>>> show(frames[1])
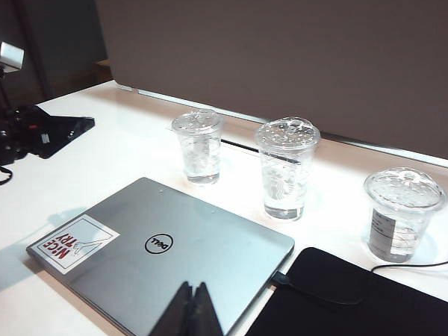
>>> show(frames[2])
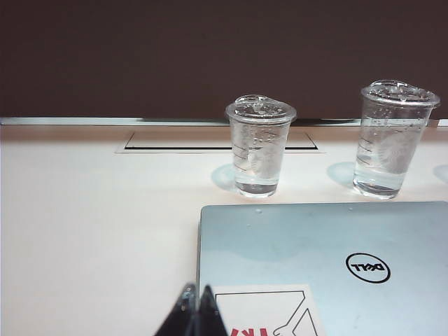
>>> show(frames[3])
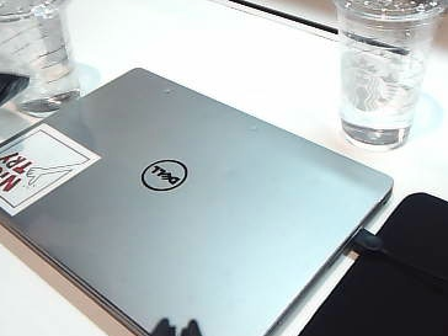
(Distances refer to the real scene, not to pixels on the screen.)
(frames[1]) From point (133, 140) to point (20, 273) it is 0.43 meters.
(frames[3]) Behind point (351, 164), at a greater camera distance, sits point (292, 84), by 0.14 meters.
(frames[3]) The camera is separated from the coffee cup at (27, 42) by 0.54 meters.
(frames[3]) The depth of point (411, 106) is 0.50 meters.
